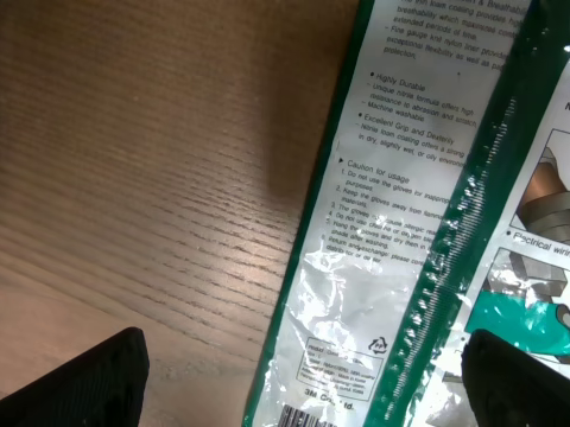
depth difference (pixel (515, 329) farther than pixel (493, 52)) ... 2 cm
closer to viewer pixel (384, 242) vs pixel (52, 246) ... Pixel (384, 242)
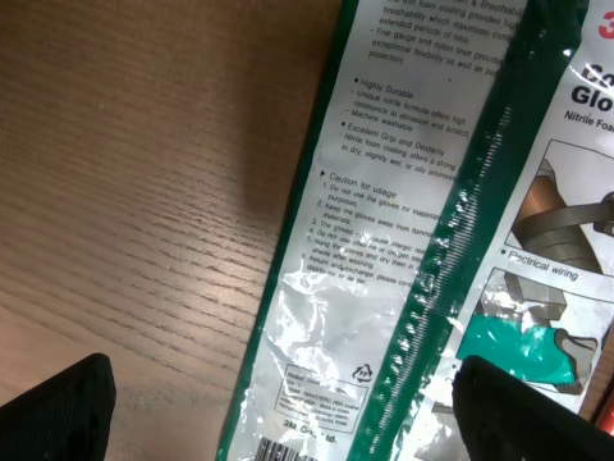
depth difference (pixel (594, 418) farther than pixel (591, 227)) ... 3 cm
